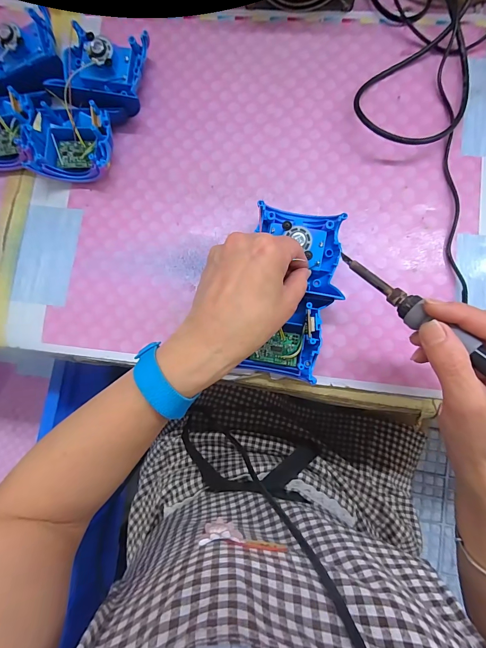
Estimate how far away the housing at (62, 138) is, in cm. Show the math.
Opposite edges: (26, 142), (113, 142)
Real size ≈ 9.2 cm
Size in pixels = 113 - 26 = 87 px
Focal length ≈ 310 px
Distance from the camera = focal length · real size / size in pixels = 310 · 9.2 / 87 = 32.8 cm
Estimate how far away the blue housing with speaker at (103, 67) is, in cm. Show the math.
Opposite edges: (132, 36), (119, 125)
Real size ≈ 9.7 cm
Size in pixels = √((132 - 119)² + (125 - 36)²) = 90 px
Distance from the camera = focal length · real size / size in pixels = 310 · 9.7 / 90 = 33.4 cm
